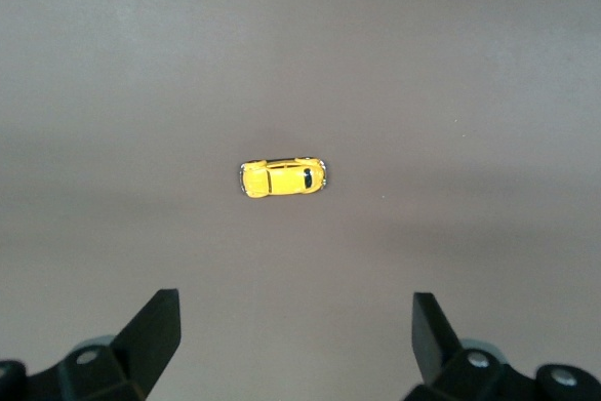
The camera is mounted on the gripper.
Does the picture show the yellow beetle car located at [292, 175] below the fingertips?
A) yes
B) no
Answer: B
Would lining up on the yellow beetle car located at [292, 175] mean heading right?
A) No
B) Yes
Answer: A
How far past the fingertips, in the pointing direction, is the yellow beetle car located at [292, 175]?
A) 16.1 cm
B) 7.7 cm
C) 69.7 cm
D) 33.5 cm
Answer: D
